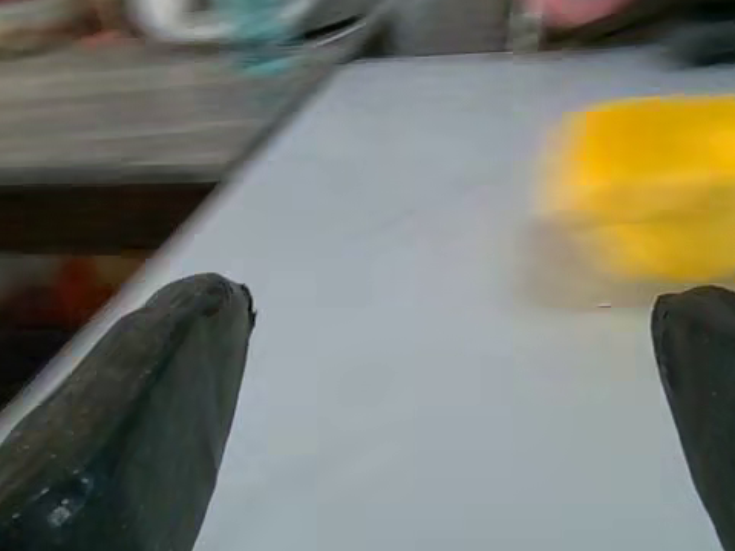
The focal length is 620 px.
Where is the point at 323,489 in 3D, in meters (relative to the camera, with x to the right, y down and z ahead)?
(-0.013, 0.063, 0.185)

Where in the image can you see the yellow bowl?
(691, 176)

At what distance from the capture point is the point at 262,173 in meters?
0.425

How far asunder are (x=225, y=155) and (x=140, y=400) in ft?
1.379

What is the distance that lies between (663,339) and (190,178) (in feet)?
1.369

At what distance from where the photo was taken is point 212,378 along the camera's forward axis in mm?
86

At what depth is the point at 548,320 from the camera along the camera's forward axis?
24.2 cm

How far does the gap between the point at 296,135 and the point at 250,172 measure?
0.075 metres

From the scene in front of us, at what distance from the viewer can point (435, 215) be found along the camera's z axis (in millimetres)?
338

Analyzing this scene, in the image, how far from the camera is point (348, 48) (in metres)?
0.792

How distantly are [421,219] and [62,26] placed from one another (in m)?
0.912

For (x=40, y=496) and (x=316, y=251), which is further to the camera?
(x=316, y=251)

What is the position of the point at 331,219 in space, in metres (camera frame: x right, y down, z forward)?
(-0.020, -0.032, 0.350)

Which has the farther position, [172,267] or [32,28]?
[32,28]

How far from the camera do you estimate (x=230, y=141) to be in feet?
1.619

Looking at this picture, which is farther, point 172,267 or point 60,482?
point 172,267

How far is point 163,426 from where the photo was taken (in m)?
0.070

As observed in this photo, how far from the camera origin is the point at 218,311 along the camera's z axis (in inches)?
3.52
